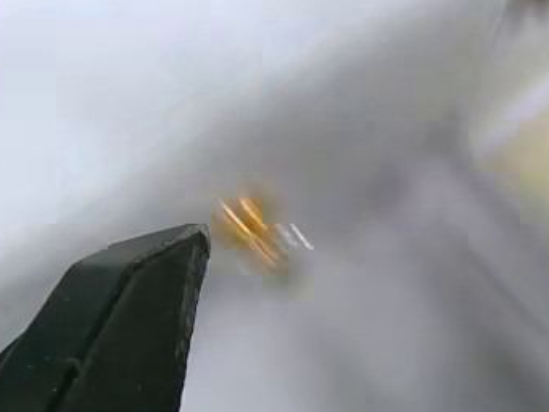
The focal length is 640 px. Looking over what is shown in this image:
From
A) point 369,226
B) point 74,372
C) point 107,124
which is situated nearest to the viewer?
point 74,372

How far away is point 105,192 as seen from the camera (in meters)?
0.11

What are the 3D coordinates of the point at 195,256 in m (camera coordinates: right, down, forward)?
(-0.012, 0.008, 0.098)

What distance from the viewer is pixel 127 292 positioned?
0.07m

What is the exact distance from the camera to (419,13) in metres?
0.13

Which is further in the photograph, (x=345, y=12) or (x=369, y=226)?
(x=369, y=226)

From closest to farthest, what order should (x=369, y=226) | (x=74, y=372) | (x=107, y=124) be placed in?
(x=74, y=372) < (x=107, y=124) < (x=369, y=226)

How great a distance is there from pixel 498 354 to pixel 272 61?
5.46 inches

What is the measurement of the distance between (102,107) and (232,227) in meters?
0.04

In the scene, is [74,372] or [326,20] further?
[326,20]

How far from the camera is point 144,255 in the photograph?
0.08 meters

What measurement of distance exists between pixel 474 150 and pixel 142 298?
17.0cm

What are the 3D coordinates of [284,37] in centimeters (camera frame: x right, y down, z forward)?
(0.2, -3.4, 12.7)

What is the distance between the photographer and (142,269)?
0.08m

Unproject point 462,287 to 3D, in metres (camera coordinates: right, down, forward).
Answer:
(0.067, 0.029, 0.222)

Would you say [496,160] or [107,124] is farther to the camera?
[496,160]

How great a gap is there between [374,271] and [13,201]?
139 millimetres

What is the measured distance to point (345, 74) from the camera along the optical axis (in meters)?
0.12

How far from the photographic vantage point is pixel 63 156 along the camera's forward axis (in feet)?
0.39

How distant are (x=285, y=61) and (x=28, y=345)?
76mm

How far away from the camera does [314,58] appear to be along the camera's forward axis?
0.408 ft

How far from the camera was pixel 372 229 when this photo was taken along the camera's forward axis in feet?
0.76
